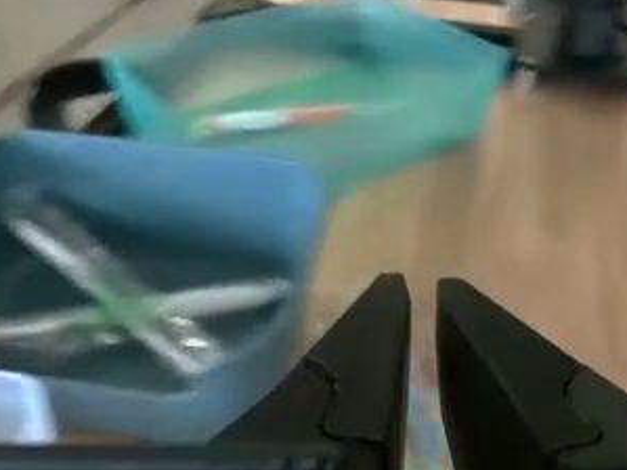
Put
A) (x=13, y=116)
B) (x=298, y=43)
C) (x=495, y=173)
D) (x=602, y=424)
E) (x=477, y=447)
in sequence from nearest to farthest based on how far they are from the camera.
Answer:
1. (x=602, y=424)
2. (x=477, y=447)
3. (x=495, y=173)
4. (x=298, y=43)
5. (x=13, y=116)

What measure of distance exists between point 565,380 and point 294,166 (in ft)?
0.975

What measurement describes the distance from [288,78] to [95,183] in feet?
0.853

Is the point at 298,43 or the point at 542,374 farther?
the point at 298,43

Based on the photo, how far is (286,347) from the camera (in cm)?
30.8

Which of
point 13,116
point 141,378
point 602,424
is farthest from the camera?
point 13,116

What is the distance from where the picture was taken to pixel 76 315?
0.356 metres

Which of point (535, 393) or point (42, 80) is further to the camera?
point (42, 80)

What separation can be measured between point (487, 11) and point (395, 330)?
72.4cm

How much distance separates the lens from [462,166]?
50.2 centimetres

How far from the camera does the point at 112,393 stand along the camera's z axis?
11.16 inches

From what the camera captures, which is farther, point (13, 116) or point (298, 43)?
point (13, 116)

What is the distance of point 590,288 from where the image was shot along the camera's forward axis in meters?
0.397

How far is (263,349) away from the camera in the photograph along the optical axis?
0.896 feet

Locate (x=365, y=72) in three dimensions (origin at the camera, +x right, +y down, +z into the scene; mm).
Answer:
(49, -151, 621)

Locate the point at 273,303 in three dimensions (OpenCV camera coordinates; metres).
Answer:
(-0.021, 0.037, 0.378)

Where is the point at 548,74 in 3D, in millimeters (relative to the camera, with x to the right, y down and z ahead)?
(218, -149, 609)

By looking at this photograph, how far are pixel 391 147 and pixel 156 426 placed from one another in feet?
0.880

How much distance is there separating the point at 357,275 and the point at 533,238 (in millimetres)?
122

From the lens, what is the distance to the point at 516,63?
2.007 ft

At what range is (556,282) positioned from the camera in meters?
0.403

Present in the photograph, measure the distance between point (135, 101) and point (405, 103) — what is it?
0.190m

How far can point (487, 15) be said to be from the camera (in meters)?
0.721
